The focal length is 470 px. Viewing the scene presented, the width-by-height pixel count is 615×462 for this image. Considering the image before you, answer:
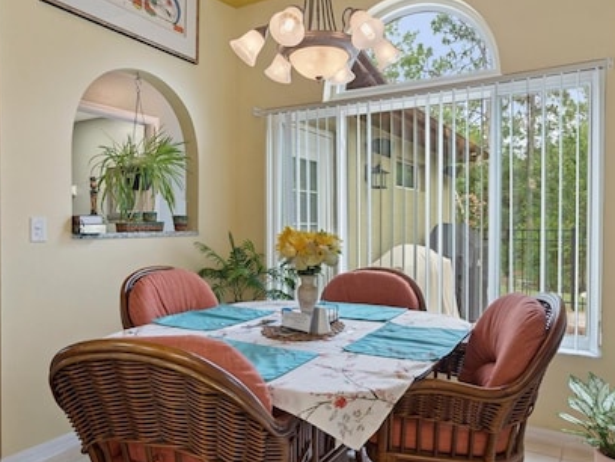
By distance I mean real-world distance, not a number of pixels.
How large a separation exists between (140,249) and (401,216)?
175 cm

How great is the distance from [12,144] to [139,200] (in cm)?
87

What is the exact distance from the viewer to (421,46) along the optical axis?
322cm

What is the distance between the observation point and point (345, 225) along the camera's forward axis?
11.2 feet

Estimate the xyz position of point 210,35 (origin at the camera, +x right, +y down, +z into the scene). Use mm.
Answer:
(-757, -1527, 3743)

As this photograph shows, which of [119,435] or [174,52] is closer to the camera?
[119,435]

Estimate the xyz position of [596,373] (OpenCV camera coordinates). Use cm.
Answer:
(157, 78, 253)

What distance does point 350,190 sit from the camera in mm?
3380

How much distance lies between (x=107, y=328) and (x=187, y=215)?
1067 millimetres

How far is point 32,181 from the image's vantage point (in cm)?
253

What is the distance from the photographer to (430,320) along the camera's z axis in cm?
215

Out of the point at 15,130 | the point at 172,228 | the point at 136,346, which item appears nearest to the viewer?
the point at 136,346

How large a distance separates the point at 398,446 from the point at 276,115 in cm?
268

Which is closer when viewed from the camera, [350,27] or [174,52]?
[350,27]

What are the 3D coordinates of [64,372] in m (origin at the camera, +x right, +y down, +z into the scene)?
(-0.61, 0.35, 1.21)

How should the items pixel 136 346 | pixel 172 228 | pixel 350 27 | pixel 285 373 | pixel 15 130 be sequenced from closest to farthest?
pixel 136 346 < pixel 285 373 < pixel 350 27 < pixel 15 130 < pixel 172 228

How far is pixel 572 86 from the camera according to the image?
102 inches

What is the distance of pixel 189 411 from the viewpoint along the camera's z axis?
3.83ft

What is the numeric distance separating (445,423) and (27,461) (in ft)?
7.20

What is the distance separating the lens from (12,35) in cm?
244

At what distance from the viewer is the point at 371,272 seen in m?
2.72

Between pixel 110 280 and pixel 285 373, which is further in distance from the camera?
pixel 110 280

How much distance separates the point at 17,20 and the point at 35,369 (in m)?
1.81
